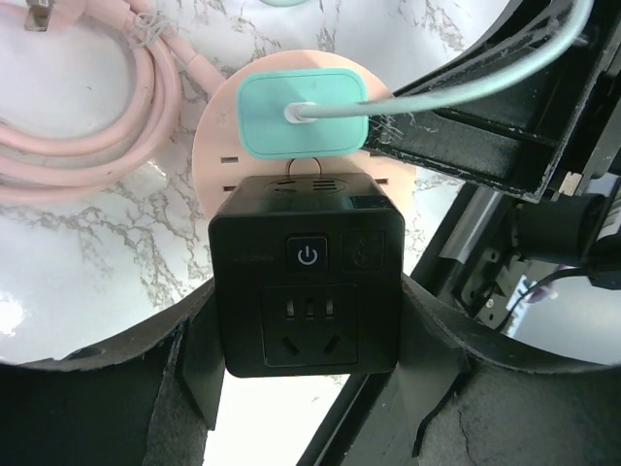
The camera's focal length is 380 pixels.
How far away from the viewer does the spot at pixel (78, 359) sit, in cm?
6.9 cm
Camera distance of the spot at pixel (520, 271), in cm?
35.8 cm
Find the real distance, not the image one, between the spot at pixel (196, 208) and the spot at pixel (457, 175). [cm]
12.9 cm
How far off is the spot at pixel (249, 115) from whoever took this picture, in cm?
13.7 cm
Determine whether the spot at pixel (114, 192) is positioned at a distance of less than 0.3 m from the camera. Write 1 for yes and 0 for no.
1
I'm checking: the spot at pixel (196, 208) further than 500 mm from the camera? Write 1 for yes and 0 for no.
0
